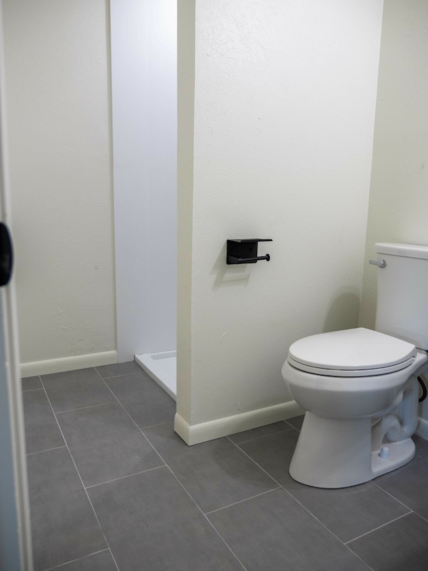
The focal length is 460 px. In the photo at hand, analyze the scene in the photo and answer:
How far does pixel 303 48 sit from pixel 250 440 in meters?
1.57

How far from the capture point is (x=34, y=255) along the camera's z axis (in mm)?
2424

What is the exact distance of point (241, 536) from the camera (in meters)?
1.37

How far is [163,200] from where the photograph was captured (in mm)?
2654

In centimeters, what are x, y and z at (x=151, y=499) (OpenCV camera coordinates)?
(-21, 70, 152)

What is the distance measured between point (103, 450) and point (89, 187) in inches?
54.2

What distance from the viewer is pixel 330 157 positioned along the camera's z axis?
6.43 ft

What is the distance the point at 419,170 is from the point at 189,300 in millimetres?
1086

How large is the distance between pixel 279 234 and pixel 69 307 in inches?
51.1

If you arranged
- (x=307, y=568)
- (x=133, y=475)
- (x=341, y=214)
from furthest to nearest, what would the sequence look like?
(x=341, y=214) → (x=133, y=475) → (x=307, y=568)

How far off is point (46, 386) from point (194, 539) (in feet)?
4.33

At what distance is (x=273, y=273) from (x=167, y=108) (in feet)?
4.14

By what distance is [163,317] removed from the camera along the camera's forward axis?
2795mm

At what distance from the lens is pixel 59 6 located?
2265mm

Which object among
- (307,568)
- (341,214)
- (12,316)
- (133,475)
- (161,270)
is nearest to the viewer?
(12,316)

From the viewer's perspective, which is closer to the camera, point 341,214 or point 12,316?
point 12,316

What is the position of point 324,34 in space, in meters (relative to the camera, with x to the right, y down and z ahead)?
(0.44, -1.00, 1.83)

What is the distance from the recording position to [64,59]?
2.31 metres

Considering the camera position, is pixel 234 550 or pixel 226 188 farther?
pixel 226 188

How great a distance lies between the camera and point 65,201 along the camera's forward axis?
2.45 meters

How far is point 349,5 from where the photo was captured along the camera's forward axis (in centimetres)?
187

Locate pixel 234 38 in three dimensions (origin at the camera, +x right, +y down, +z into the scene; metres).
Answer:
(0.07, -0.88, 1.63)
